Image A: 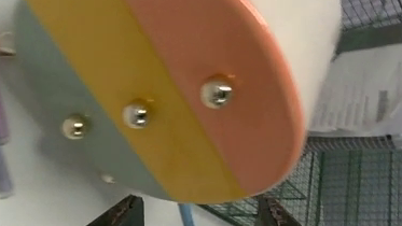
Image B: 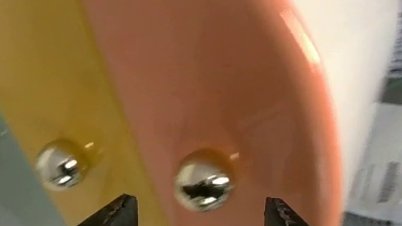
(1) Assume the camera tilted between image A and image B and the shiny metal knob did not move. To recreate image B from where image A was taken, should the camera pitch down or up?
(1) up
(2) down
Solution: (1)
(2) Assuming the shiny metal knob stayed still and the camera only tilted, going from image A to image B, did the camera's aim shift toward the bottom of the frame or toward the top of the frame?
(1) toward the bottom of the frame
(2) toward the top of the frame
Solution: (2)
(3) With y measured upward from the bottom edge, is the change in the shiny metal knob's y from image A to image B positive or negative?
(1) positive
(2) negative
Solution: (2)
